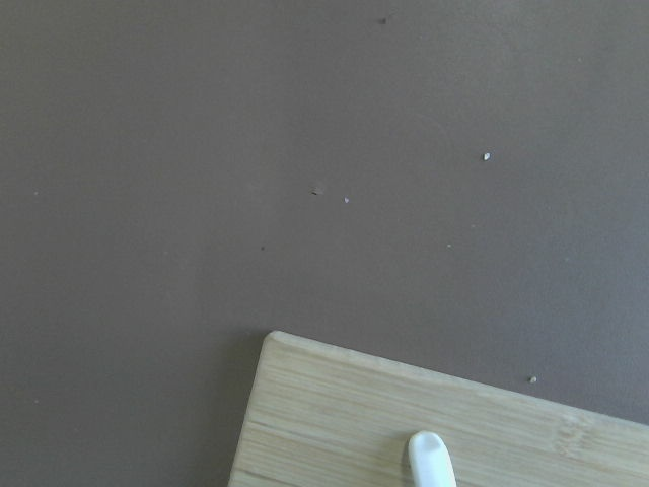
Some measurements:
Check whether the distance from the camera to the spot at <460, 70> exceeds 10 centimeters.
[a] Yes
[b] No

[a] Yes

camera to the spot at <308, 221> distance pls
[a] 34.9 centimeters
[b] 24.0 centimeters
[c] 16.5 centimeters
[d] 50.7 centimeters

[b] 24.0 centimeters

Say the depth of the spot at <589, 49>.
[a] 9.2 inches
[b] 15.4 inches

[a] 9.2 inches

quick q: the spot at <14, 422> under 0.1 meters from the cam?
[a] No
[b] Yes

[a] No

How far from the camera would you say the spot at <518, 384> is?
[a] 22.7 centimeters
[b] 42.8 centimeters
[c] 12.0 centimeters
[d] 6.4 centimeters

[a] 22.7 centimeters

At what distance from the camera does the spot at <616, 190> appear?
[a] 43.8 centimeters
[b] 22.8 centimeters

[b] 22.8 centimeters

